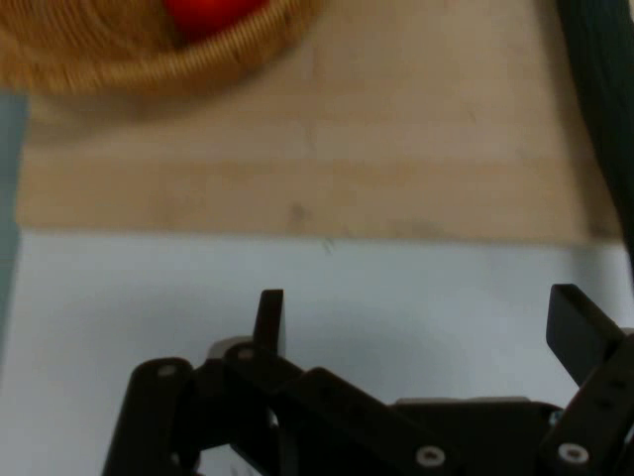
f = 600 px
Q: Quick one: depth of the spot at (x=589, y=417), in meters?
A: 0.105 metres
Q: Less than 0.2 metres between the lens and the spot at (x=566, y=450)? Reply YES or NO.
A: YES
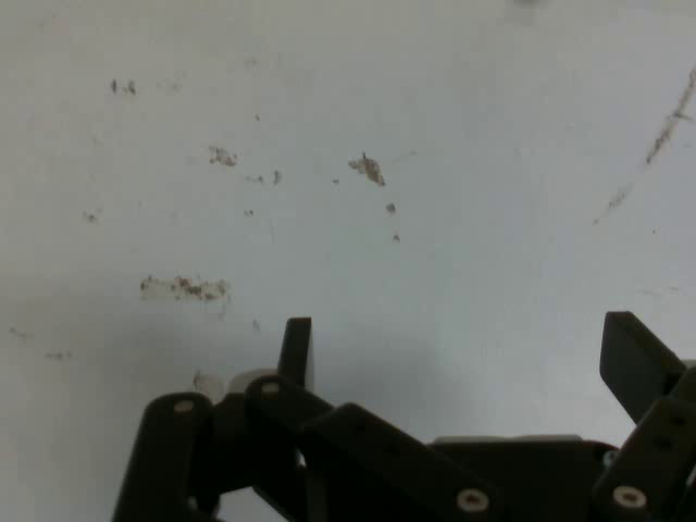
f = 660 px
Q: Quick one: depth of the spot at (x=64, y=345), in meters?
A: 0.251 metres
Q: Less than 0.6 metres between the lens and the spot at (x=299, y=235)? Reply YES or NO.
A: YES
